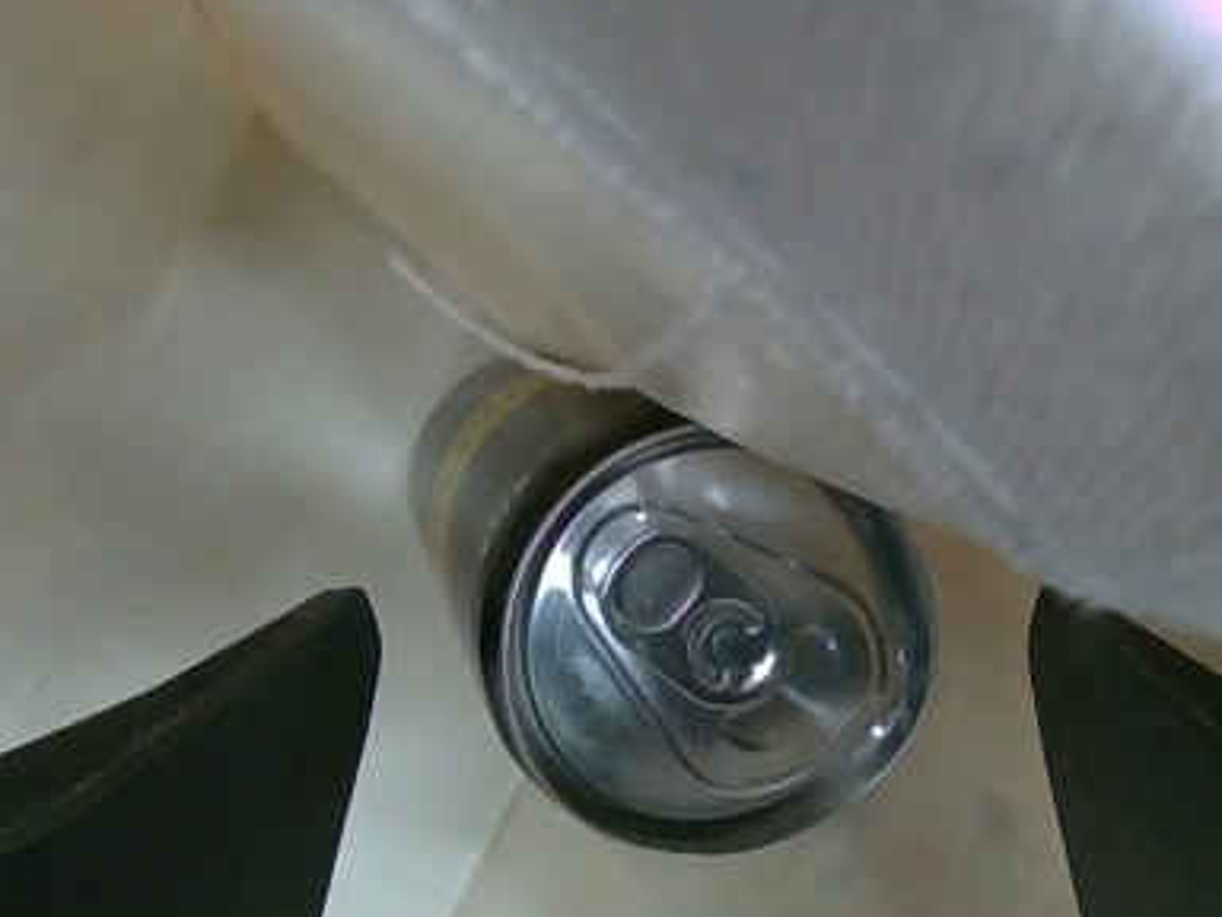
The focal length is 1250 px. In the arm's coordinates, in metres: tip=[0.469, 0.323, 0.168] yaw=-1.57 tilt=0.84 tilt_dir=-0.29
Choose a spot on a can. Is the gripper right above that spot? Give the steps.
Can: pixel (698, 628)
Spot straight below the gripper: (696, 617)
Gap right in the picture ~ 0.000 m
Gap up in the picture ~ -0.001 m
Picture right, in the arm's axes = (cos(yaw), sin(yaw)) = (cos(-1.57), sin(-1.57)) = (0.001, -1.000)
Picture up, in the arm's axes = (-sin(yaw), cos(yaw)) = (1.000, 0.001)
Move = gap right * picture right + gap up * picture up = 0.000 * (0.001, -1.000) + (-0.001) * (1.000, 0.001) = (-0.001, 0.000) m
Goal = tip + move = (0.469, 0.323) + (-0.001, 0.000) = (0.468, 0.323) m
Length of the move = sqrt((-0.001)**2 + 0.000**2) = 0.001 m
Lined up (within 0.02 m)? 0.001 < 0.02, so yes
